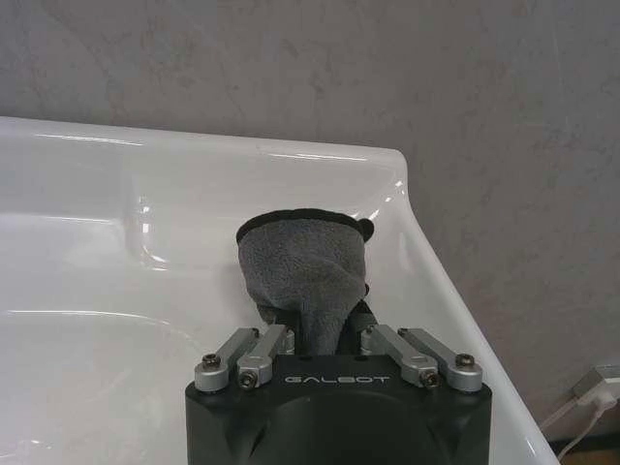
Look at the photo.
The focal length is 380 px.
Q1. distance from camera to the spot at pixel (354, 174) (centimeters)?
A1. ~30.9cm

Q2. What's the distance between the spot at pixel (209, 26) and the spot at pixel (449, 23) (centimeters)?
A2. ~17.5cm

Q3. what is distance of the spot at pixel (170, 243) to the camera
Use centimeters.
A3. ~27.9cm

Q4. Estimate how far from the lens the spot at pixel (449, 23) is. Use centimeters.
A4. ~28.1cm

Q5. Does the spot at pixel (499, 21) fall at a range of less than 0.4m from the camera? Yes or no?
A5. yes

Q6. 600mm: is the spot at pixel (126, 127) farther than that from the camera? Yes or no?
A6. no

